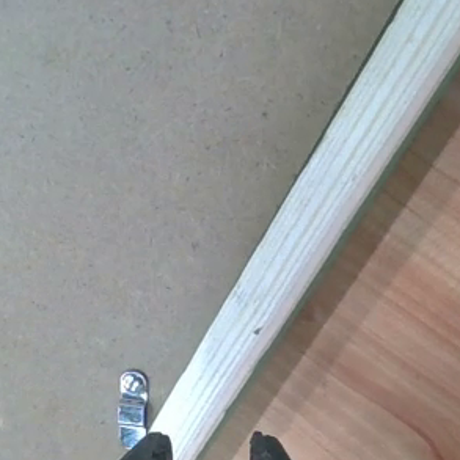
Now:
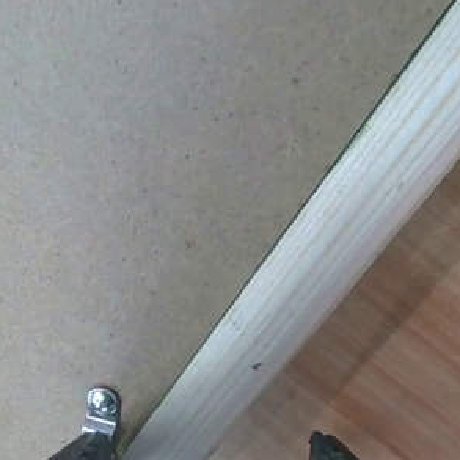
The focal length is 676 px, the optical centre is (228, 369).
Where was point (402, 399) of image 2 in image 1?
[418, 382]
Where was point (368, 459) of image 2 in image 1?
[393, 437]
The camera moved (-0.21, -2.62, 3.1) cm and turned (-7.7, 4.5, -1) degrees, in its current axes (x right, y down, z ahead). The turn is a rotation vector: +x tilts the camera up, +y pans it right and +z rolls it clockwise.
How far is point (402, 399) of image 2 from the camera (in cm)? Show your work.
Same point in image 1: (418, 382)
Lens distortion: small
Without the rotation = (418, 382) rotated by (7.7, -4.5, 1) degrees = (363, 294)
Shift in y = 294 − 399 = -105 px
Pixels from centre = 294 − 369 = -75 px
Depth = (focal length × move down − pixels from centre × move ahead) / shift = (676 × (-2.62) − (-75) × 3.1) / (-105) = (-1771.12 − (-232.5)) / (-105) = -1538.62 / (-105) = 14.7 cm
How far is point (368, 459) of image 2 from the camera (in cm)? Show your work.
Same point in image 1: (393, 437)
Lens distortion: small
Without the rotation = (393, 437) rotated by (7.7, -4.5, 1) degrees = (337, 348)
Shift in y = 348 − 459 = -111 px
Pixels from centre = 348 − 369 = -21 px
Depth = (focal length × move down − pixels from centre × move ahead) / shift = (676 × (-2.62) − (-21) × 3.1) / (-111) = (-1771.12 − (-65.1)) / (-111) = -1706.02 / (-111) = 15.4 cm
